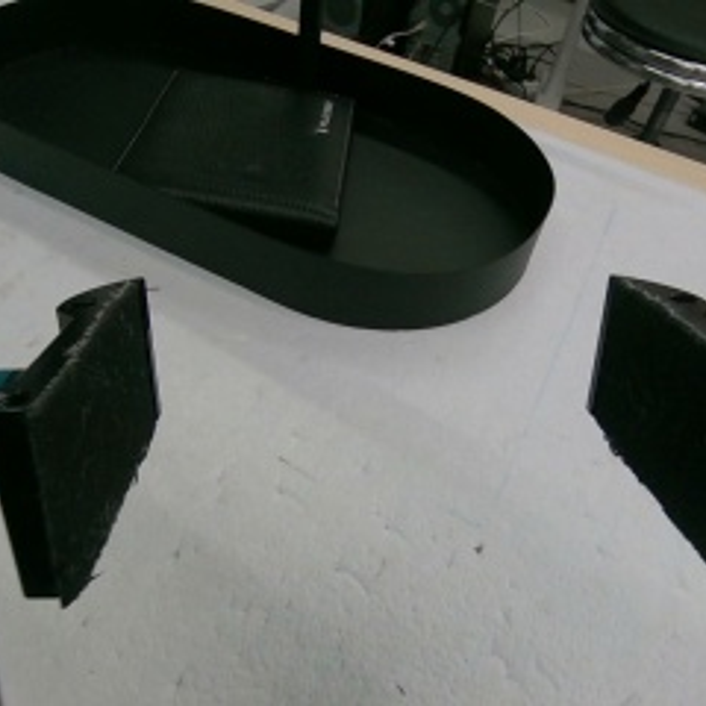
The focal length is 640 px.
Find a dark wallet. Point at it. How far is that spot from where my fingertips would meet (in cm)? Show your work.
Where the fingertips would meet: at (373, 389), depth: about 11.2 cm
Dark wallet: at (239, 145), depth: about 28.7 cm
Ahead = object depth - fingertip depth = 28.7 - 11.2 = 17.5 cm
Right of the fingertips: about -4.6 cm
Down from the fingertips: about -9.9 cm
Total distance = sqrt(ahead^2 + right^2 + down^2) = sqrt(17.5^2 + (-4.6)^2 + (-9.9)^2) = 20.6 cm
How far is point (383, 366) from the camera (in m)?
0.229
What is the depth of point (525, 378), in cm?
23.2
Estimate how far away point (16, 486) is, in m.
0.072
